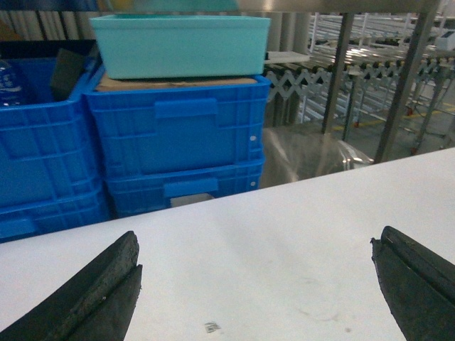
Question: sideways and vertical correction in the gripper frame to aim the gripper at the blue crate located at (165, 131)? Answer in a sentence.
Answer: The sideways and vertical offset from the gripper's axis to the blue crate located at (165, 131) is 0.127 m to the left and 0.118 m down.

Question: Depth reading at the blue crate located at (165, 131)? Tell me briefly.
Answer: Looks like 0.507 m.

